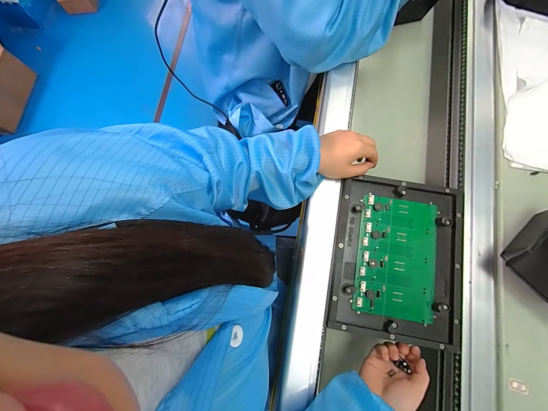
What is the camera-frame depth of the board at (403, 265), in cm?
38.1
